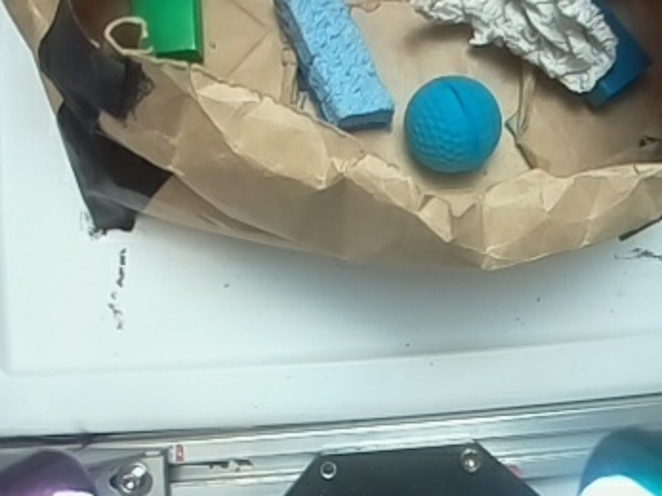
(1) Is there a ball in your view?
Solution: Yes, there is a blue ball with a dimpled surface.
(2) What depth would a depth sensor at the camera report for the surface at (371, 386)?
Solution: about 11.2 inches
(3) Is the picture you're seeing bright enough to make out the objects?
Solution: Yes, the scene is brightly lit and the objects are easy to make out.
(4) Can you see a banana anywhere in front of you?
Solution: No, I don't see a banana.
(5) what depth is the point located at (331, 52) at
Solution: about 10.8 inches
